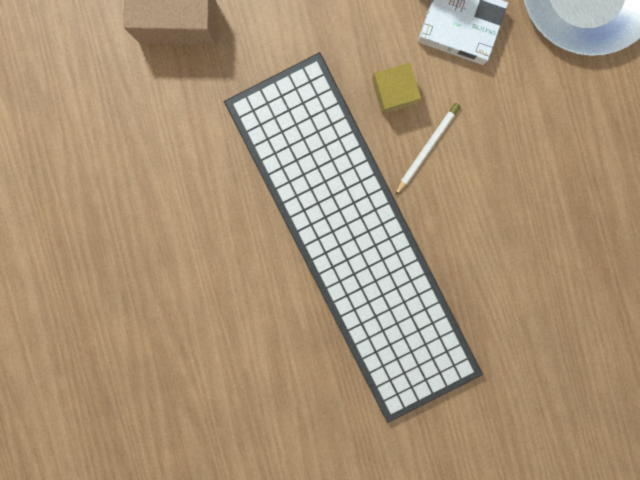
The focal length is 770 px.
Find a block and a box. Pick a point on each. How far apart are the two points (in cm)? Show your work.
Block: at (396, 88), depth ≈ 89.4 cm
Box: at (463, 27), depth ≈ 90.8 cm
Offset in the image plane ≈ 10.9 cm
Depth offset = 90.8 − 89.4 = 1.4 cm
Total distance = √(offset in the image plane² + depth offset²) = √(10.9² + 1.4²) = 11.0 cm
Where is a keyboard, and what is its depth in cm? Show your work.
Position in the image: (353, 237)
Edge pixels: (271, 76), (434, 398)
Apparent size = √((434 − 271)² + (398 − 76)²) = 361 px
Physical size ≈ 43.2 cm
Depth = focal length × physical size / apparent size = 770 × 43.2 / 361 = 92.1 cm
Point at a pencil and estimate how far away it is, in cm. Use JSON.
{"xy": [428, 146], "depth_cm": 93.1}
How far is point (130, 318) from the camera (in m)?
0.943
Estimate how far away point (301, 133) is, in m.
0.924
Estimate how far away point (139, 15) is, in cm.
86.0
